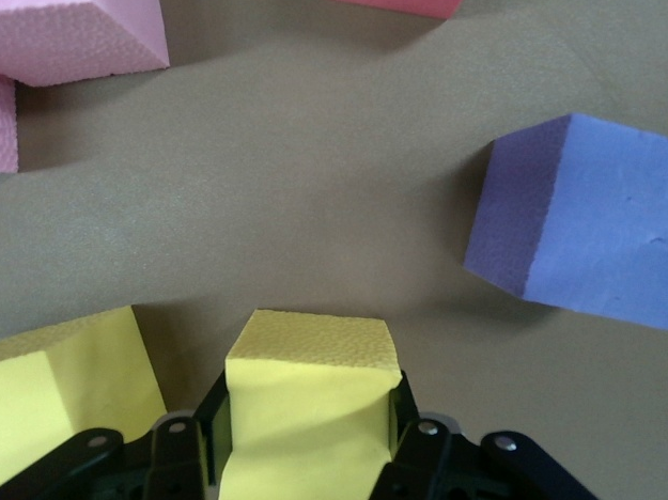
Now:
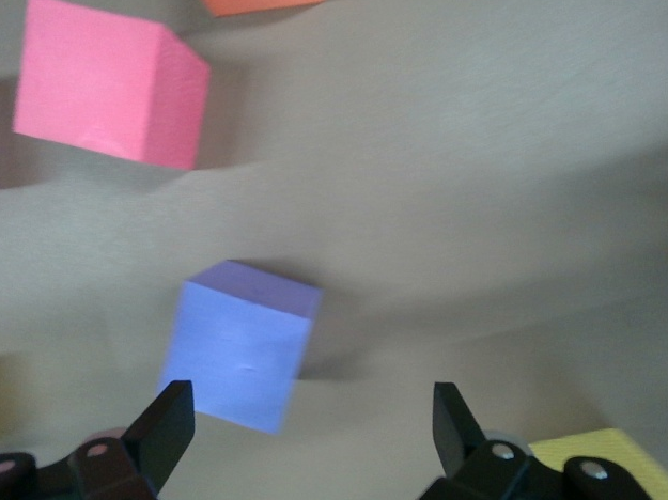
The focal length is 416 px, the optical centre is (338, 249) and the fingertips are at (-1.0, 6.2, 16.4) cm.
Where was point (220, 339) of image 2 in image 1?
[622, 198]
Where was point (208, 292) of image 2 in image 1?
[606, 126]
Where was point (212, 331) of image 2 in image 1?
[608, 189]
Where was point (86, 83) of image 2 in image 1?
out of view
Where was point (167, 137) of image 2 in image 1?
out of view
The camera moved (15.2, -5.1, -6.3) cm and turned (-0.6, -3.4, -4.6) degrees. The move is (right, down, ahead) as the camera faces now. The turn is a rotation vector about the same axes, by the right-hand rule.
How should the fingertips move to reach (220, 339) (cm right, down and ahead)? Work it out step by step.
Match in image 1: (622, 198)
Lens distortion: small
With the camera's turn undone = (622, 198) rotated by (0.6, 3.4, 4.6) degrees = (664, 216)
Disparity in x = 664 − 220 = 444 px
Pixels from centre = 664 − 338 = 326 px
Depth = (focal length × move right − pixels from centre × move ahead) / disparity = (416 × 15.2 − 326 × (-6.3)) / 444 = (6323.2 − (-2053.8)) / 444 = 8377 / 444 = 18.9 cm
Right of the camera = (x − centre x) × depth / focal length = (220 − 338) × 18.9 / 416 = -5.4 cm
Down from the camera = (y − centre y) × depth / focal length = (339 − 249) × 18.9 / 416 = 4.1 cm
From the fingertips = (right, down, depth) − fingertips = (-5.4, 4.1, 18.9) − (-1.0, 6.2, 16.4) = (-4.4, -2.1, 2.5) cm
Is that point where the fingertips would close? no
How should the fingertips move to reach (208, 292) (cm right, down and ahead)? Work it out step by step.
Match in image 1: (606, 126)
Lens distortion: small
With the camera's turn undone = (606, 126) rotated by (0.6, 3.4, 4.6) degrees = (653, 140)
Disparity in x = 653 − 208 = 445 px
Pixels from centre = 653 − 338 = 315 px
Depth = (focal length × move right − pixels from centre × move ahead) / disparity = (416 × 15.2 − 315 × (-6.3)) / 445 = (6323.2 − (-1984.5)) / 445 = 8307.7 / 445 = 18.7 cm
Right of the camera = (x − centre x) × depth / focal length = (208 − 338) × 18.7 / 416 = -5.8 cm
Down from the camera = (y − centre y) × depth / focal length = (292 − 249) × 18.7 / 416 = 1.9 cm
From the fingertips = (right, down, depth) − fingertips = (-5.8, 1.9, 18.7) − (-1.0, 6.2, 16.4) = (-4.8, -4.3, 2.3) cm
Is that point where the fingertips would close? no
